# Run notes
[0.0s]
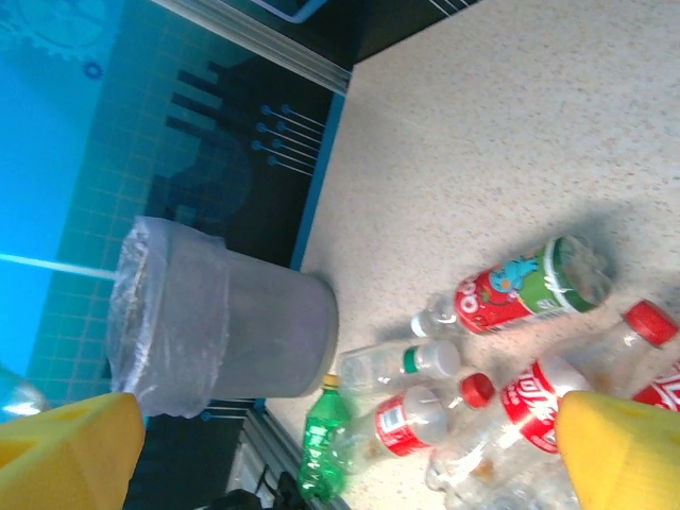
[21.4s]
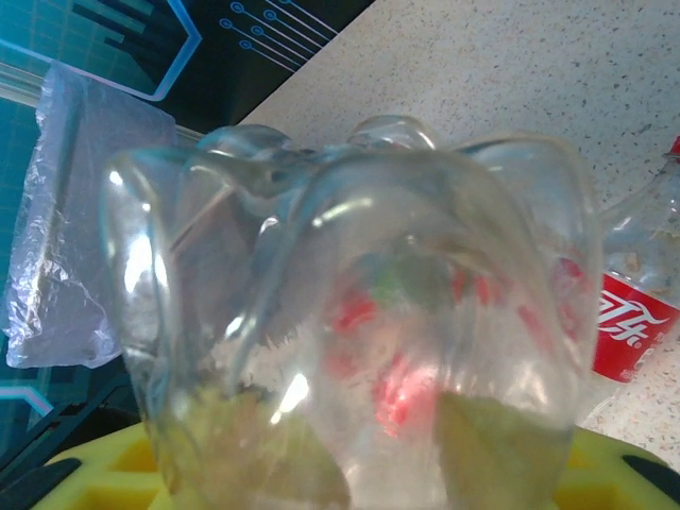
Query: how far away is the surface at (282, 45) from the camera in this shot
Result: It's about 0.605 m away.
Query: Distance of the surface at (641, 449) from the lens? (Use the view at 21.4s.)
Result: 0.065 m or so.
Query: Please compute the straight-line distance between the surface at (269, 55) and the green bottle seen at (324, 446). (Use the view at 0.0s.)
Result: Straight line: 0.702 m.
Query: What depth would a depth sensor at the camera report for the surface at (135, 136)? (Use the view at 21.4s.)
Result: Somewhere near 0.347 m.
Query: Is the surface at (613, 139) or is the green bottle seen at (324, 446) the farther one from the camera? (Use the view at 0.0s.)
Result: I think the green bottle seen at (324, 446).
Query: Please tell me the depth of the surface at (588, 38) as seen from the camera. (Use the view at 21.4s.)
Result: Approximately 0.292 m.
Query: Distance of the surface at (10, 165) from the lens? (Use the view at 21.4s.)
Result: Close to 0.685 m.
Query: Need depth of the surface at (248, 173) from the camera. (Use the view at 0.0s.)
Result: It's 0.826 m away.
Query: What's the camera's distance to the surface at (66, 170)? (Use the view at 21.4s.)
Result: I'd estimate 0.298 m.
